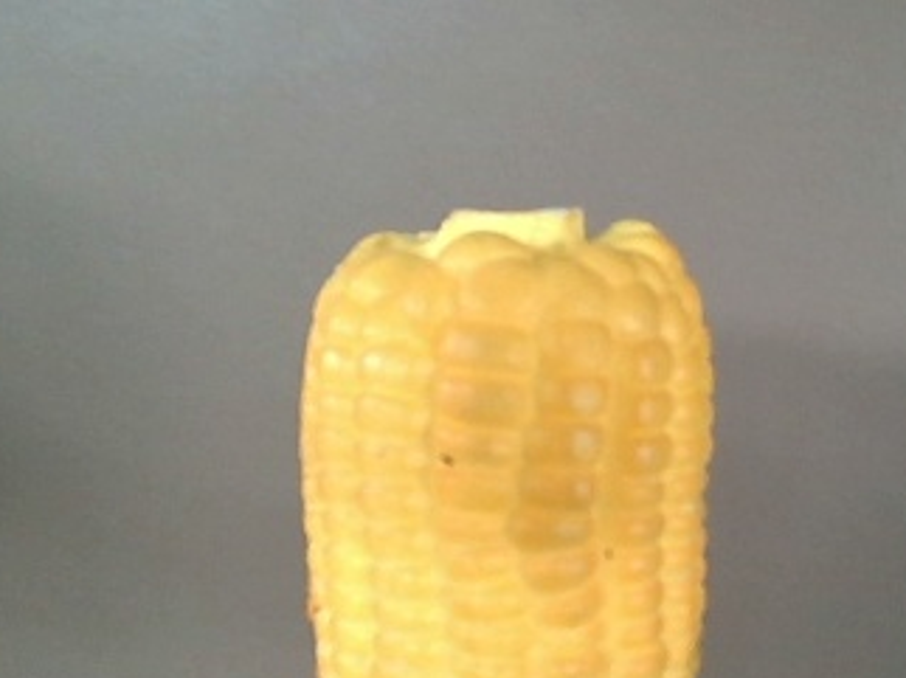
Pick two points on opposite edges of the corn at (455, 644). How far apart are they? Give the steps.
Actual size ~ 4.4 cm
Edge pixels: (319, 644), (699, 644)
Apparent size = 699 - 319 = 380 px
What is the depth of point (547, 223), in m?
0.12
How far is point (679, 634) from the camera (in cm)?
12.8
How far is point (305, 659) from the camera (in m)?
0.45
